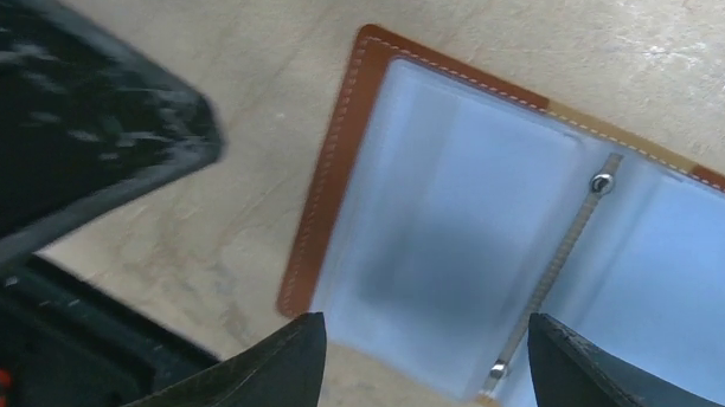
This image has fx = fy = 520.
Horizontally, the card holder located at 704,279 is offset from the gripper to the right.
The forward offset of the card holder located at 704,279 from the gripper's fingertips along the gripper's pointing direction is 0.01 meters.
